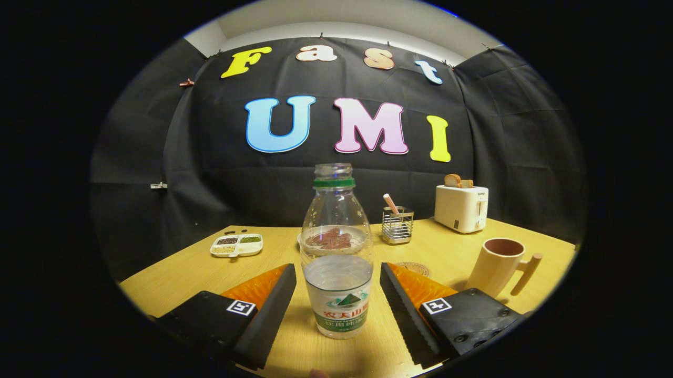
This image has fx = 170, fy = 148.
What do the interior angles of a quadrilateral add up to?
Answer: The interior angles of a quadrilateral add up to 360 degrees.
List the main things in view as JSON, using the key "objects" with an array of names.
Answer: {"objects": ["plastic bottle", "mug", "toaster", "bread", "wire basket", "divided tray", "table", "black backdrop", "colourful letters", "gripper fingers"]}
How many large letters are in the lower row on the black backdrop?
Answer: Three letters
Compared with the bottle at column 336, row 252, is the spot at pixel column 380, row 290 farther from the camera? Yes or no?
Answer: Yes.
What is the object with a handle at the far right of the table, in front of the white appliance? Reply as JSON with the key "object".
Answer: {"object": "mug"}
What's the range from the camera to the spot at pixel column 449, row 93? (Unit: centimetres) Roughly is fine. Digits only.
Answer: 77
